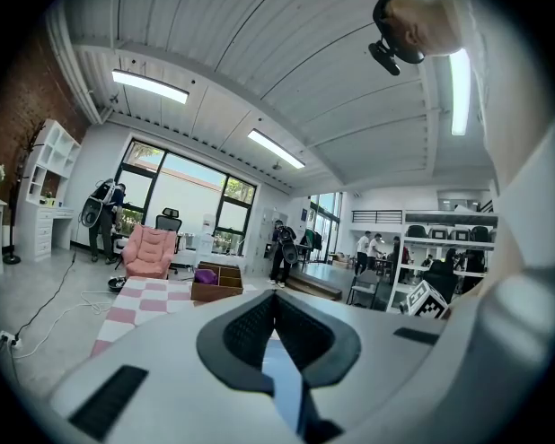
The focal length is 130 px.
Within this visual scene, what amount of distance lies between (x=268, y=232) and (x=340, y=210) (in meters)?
3.876

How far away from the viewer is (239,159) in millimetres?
3345

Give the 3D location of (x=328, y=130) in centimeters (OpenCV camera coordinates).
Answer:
(84.3, -151.7, 193.6)

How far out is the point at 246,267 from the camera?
11.398 feet

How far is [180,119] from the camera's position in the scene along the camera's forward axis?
1.946 m

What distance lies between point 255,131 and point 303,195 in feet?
9.119

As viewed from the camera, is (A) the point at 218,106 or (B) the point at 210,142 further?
(B) the point at 210,142

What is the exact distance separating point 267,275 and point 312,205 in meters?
3.141

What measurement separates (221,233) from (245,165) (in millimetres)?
2008

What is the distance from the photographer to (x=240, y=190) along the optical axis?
3.879m

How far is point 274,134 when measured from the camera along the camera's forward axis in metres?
2.287

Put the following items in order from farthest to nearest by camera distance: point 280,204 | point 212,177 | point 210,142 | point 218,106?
point 280,204
point 212,177
point 210,142
point 218,106

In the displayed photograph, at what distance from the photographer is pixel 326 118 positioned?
171.3 centimetres

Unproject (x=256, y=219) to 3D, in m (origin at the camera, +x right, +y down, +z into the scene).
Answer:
(-0.567, -0.073, 3.607)

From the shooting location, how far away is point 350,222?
5516mm

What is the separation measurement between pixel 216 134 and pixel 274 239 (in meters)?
2.877

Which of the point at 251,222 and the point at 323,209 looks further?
the point at 323,209

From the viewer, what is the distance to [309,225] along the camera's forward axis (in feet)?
17.331

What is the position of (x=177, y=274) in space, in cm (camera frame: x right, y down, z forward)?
(-196.1, 103.9, 218.8)

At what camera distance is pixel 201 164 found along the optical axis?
3.143 m

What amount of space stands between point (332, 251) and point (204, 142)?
19.621ft

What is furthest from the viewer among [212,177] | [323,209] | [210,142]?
[323,209]
